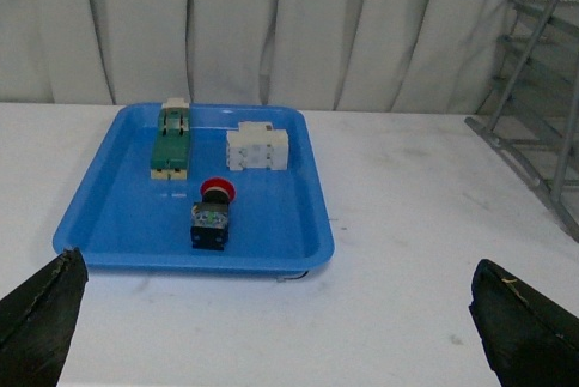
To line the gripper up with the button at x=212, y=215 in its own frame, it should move 2.4 centimeters to the left and 22.0 centimeters down.
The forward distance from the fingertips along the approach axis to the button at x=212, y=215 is 30.4 centimeters.
